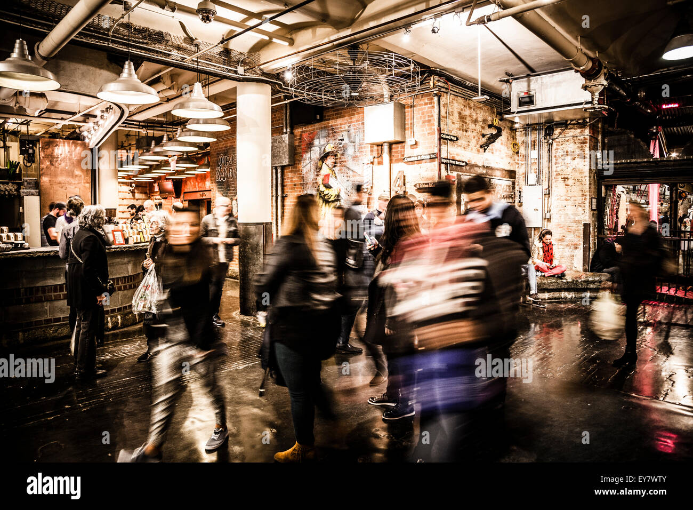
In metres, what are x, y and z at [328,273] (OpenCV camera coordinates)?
(-0.12, 0.12, 2.70)

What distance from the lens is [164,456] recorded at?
2.94m

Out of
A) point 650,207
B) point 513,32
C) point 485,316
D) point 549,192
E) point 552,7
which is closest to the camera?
point 485,316

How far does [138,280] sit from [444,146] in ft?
19.1

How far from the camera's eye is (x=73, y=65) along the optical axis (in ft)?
22.5

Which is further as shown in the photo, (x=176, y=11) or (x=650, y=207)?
(x=650, y=207)

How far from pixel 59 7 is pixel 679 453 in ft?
23.8

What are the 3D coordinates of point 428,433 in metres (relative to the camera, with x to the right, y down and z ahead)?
(0.51, 1.10, 2.60)

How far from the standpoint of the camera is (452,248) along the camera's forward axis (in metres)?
2.35

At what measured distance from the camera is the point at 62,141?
1286 cm

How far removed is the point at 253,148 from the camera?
6.84m

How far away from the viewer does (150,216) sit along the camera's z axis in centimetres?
506

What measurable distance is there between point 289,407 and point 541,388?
2473 millimetres

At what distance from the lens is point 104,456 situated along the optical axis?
2.97 meters

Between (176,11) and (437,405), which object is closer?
(437,405)

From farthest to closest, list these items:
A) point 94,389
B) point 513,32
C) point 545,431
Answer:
point 513,32
point 94,389
point 545,431

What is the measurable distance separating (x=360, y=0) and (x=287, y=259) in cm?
430

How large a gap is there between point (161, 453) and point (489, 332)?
229 centimetres

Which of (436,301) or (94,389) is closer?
(436,301)

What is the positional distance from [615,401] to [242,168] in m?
5.82

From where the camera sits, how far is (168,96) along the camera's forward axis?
9.24 m

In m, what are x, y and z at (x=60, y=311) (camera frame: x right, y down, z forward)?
(-4.03, 0.79, 5.95)

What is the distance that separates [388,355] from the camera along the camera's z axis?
11.3ft
